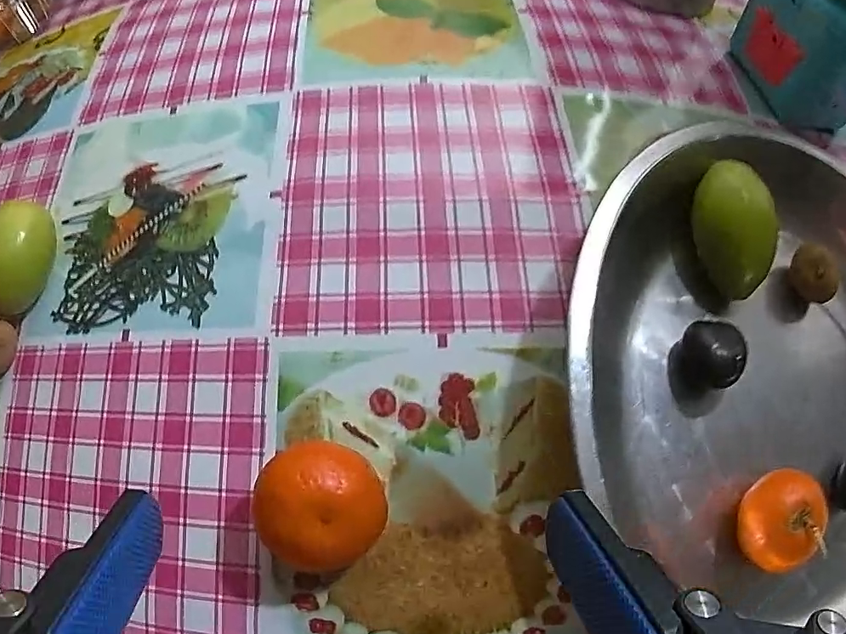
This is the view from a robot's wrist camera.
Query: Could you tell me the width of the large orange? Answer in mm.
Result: 39 mm
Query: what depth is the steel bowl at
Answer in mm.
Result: 150 mm
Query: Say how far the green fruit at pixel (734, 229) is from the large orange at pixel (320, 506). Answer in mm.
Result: 173 mm
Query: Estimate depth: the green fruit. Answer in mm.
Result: 151 mm
